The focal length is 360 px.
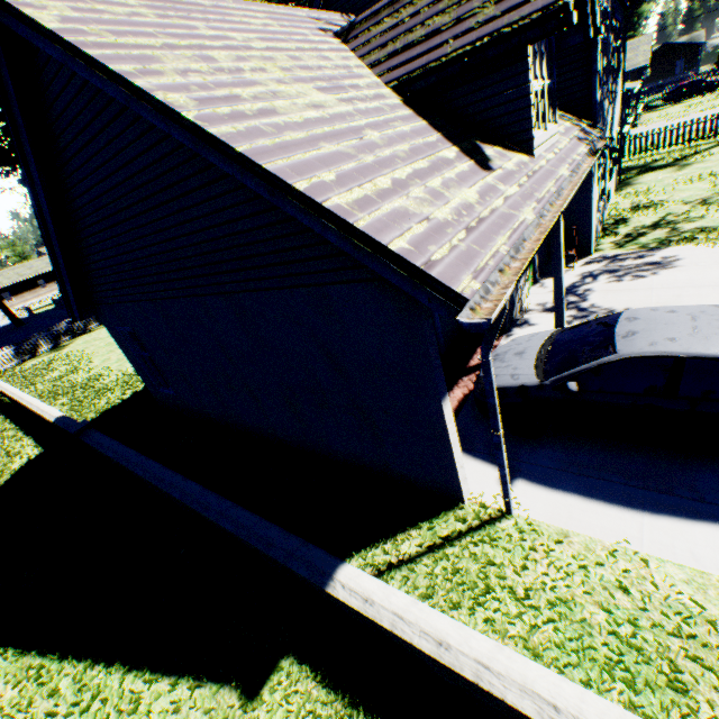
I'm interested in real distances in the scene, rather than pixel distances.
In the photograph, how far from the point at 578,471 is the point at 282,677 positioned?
4604 mm

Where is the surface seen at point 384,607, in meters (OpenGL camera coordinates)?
(0.25, -2.47, -3.59)

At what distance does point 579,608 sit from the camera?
3812 mm

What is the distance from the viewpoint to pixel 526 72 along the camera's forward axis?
5.41m

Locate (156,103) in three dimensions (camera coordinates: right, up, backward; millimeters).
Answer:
(-2002, 2523, -3549)

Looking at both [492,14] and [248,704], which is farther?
[492,14]

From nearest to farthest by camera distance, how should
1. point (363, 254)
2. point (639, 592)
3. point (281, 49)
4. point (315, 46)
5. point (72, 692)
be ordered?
point (363, 254) → point (639, 592) → point (72, 692) → point (281, 49) → point (315, 46)

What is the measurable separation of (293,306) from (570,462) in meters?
4.61

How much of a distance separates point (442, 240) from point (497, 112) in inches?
164

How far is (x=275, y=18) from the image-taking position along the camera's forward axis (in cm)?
696

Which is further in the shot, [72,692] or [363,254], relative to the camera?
[72,692]

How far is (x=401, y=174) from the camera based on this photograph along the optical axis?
4.01 m

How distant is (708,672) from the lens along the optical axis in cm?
316

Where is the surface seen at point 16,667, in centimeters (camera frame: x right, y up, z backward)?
(-484, -435, -507)

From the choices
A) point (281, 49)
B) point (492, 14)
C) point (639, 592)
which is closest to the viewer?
point (639, 592)

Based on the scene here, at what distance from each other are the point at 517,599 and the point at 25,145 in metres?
9.50

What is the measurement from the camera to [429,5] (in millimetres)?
5980

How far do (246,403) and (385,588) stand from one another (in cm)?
479

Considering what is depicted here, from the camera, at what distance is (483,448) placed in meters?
6.01

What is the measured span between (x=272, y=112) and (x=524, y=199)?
323 centimetres

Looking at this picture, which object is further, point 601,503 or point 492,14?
point 492,14

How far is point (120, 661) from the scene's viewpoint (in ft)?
15.4

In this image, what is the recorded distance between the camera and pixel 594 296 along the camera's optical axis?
30.2ft
